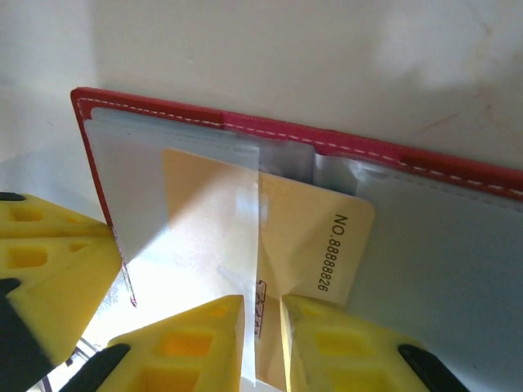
- Please say distance from gripper finger tip until the card holder at (425, 167). Answer in centimeters.
= 5.9
- Relative to the gripper's current aim, how far over and up or down is the tan-yellow card at (302, 229)? Answer in centimeters.
= 0.9 right / 3.1 up
